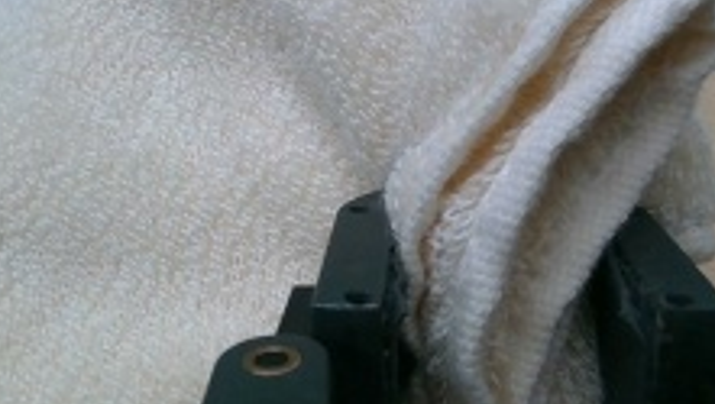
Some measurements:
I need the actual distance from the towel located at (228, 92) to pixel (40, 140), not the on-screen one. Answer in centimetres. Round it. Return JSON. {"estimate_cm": 4}
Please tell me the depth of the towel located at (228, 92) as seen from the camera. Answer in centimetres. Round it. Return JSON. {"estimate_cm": 11}
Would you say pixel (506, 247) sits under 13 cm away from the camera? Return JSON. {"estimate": true}
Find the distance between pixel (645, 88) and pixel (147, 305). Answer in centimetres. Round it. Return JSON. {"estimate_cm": 8}
